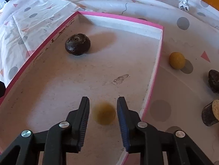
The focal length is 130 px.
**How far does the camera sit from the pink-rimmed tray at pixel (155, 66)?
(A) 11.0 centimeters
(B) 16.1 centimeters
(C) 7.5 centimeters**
(B)

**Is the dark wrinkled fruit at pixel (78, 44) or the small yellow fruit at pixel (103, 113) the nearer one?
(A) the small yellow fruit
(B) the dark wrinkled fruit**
(A)

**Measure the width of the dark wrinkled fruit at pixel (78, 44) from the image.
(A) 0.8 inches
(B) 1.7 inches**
(B)

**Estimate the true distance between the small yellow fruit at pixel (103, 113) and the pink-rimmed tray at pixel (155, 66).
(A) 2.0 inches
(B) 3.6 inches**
(B)

